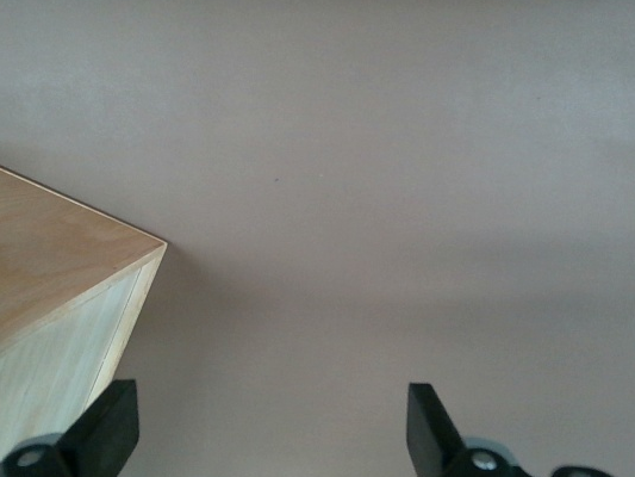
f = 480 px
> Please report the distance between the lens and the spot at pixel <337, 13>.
51.8cm
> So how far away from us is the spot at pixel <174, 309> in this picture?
60.1cm
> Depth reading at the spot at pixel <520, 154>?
55.5cm
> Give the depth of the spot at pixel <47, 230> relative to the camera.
52.1cm
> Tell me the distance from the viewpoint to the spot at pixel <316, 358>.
61.6cm
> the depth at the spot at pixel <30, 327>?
34.3cm
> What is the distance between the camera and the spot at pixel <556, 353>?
61.5cm
